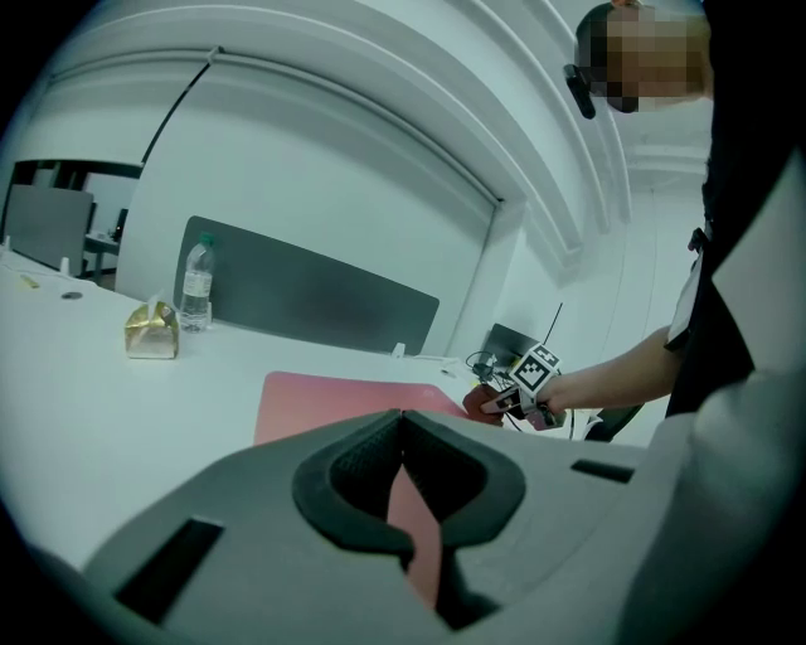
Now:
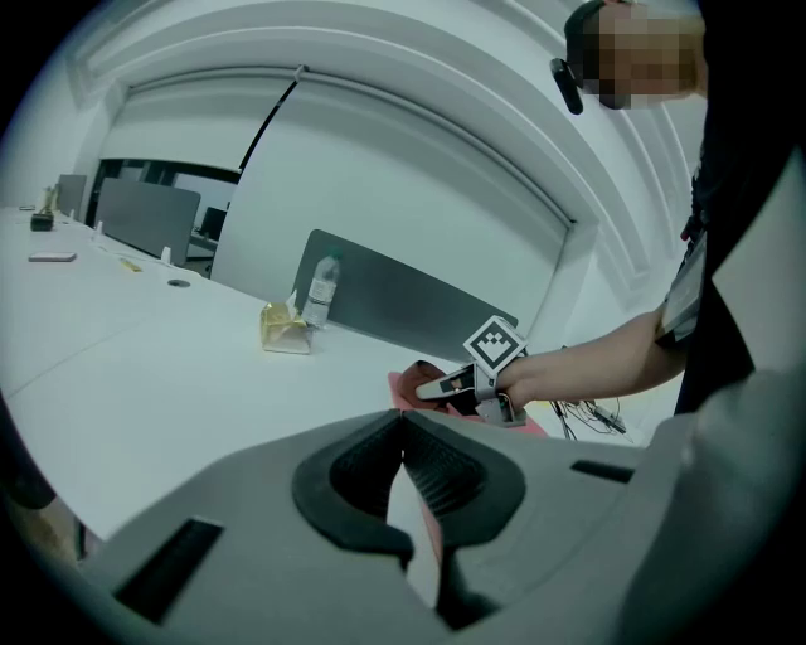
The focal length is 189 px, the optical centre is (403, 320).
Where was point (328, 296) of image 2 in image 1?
[201, 290]
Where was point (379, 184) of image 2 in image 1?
[282, 164]
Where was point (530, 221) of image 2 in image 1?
[454, 200]
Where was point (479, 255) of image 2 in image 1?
[397, 236]
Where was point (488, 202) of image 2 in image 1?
[405, 180]
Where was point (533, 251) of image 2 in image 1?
[458, 231]
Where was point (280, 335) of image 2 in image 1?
[139, 339]
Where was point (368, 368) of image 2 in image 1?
[243, 370]
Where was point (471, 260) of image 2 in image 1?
[389, 241]
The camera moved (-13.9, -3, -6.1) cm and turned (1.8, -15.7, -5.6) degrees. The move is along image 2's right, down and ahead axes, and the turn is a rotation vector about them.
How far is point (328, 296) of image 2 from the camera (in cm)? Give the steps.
Match in image 1: (201, 290)
Lens distortion: too large to triangulate
Estimated depth: about 46.1 cm
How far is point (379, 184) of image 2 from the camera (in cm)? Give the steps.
Match in image 1: (282, 164)
Lens distortion: too large to triangulate
Estimated depth: about 70.1 cm
